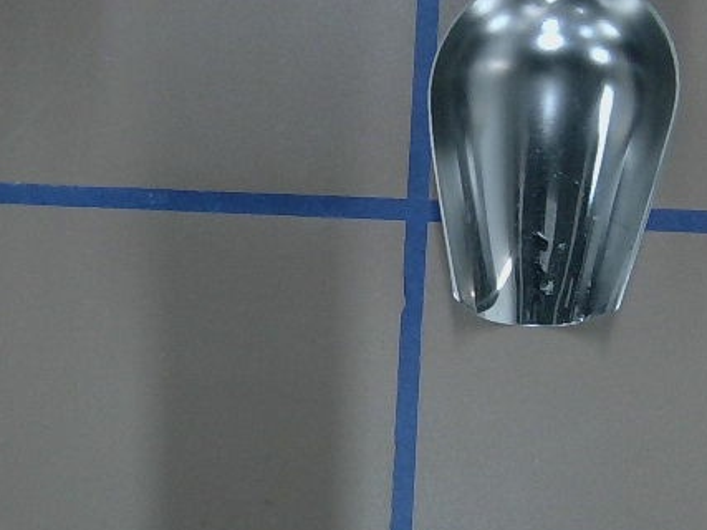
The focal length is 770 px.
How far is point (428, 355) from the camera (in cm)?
34.8
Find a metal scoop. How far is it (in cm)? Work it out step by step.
Pixel: (555, 72)
Endpoints: (431, 95), (676, 95)
Span in the image = 676 − 431 = 245 px
True span ≈ 9.8 cm
Depth = focal length × true span / span in the image = 770 × 9.8 / 245 = 30.8 cm
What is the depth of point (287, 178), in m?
0.35
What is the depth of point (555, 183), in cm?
31.1
